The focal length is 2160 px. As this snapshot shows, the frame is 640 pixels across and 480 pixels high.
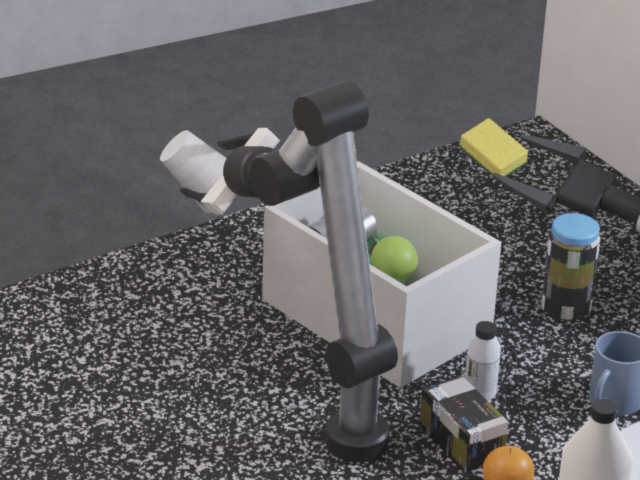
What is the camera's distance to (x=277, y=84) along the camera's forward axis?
5.178m

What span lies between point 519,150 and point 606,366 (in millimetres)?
461

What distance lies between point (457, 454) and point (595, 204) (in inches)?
21.12

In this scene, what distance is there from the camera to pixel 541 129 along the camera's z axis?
380.2cm

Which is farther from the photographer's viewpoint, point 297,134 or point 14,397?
point 14,397

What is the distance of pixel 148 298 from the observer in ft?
10.933

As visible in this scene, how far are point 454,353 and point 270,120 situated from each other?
6.193ft

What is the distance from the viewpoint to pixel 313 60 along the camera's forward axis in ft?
17.334

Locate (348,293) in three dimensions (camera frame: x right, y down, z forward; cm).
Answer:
(3.8, 7.2, 290.4)

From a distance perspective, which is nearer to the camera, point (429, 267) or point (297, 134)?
point (297, 134)

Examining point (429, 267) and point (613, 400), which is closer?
point (613, 400)

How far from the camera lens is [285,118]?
16.554ft

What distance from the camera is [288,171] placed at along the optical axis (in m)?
2.852

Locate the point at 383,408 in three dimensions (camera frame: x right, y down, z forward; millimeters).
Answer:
(92, 244, 3123)

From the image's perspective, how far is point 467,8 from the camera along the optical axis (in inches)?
218.15

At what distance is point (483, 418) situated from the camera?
3.001 meters

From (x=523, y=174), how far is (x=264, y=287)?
585 millimetres

